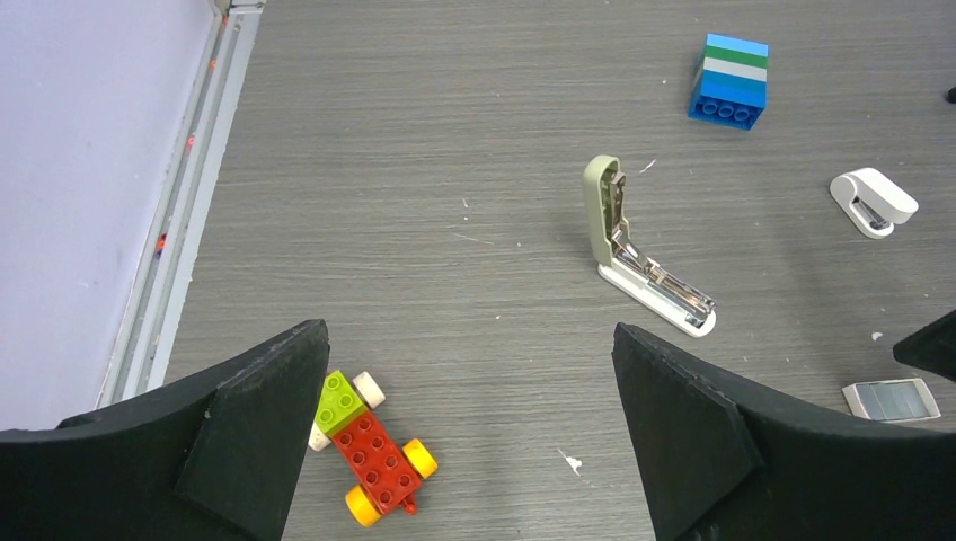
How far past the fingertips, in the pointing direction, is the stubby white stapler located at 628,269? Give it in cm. The stubby white stapler located at 628,269: 17.5 cm.
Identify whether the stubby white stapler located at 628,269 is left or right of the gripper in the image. Should be right.
